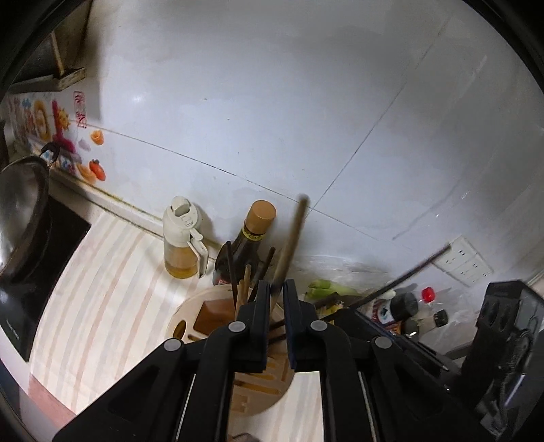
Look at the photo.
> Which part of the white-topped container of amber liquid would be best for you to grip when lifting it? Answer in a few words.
The handle on its side.
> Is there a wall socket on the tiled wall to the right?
Yes, there is a white socket on the wall at the right.
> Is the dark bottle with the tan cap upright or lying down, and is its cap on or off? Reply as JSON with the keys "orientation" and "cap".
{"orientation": "upright", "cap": "on"}
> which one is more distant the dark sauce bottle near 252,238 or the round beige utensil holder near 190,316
The dark sauce bottle.
